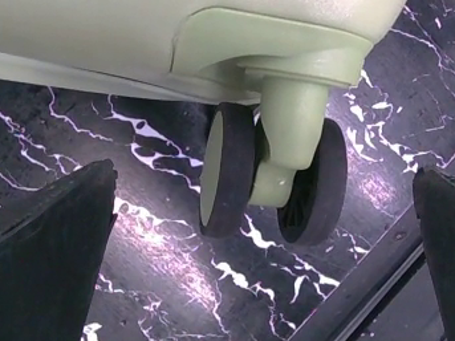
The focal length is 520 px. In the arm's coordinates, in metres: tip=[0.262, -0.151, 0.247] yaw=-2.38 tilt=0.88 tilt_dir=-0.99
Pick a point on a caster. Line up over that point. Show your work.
Caster: pixel (275, 175)
Where the gripper would land: (238, 159)
Gap right in the picture ≈ 0.015 m
Gap up in the picture ≈ -0.006 m
Picture right, in the arm's axes = (cos(yaw), sin(yaw)) = (cos(-2.38), sin(-2.38)) = (-0.724, -0.690)
Picture up, in the arm's axes = (-sin(yaw), cos(yaw)) = (0.690, -0.724)
Move = gap right × picture right + gap up × picture up = 0.015 × (-0.724, -0.690) + (-0.006) × (0.690, -0.724) = (-0.015, -0.006) m
New position = tip + move = (0.262, -0.151) + (-0.015, -0.006) = (0.247, -0.157) m
Length of the move = √((-0.015)² + (-0.006)²) = 0.016 m
Lined up already (within 0.02 m)? 0.016 < 0.02, so yes
